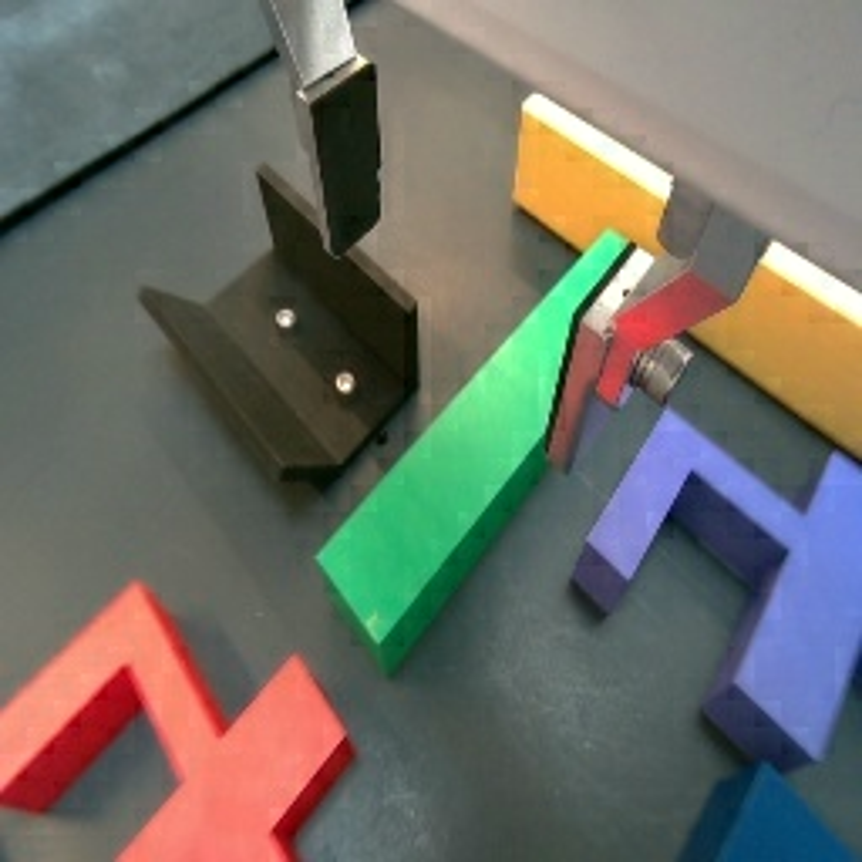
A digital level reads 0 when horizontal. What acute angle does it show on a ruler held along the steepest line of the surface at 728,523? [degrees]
89
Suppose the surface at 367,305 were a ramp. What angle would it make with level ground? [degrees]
87
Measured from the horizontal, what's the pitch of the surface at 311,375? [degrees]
1
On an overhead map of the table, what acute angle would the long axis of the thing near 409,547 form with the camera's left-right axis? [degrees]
46
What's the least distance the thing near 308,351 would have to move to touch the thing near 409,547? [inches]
1.2
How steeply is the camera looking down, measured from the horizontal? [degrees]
56
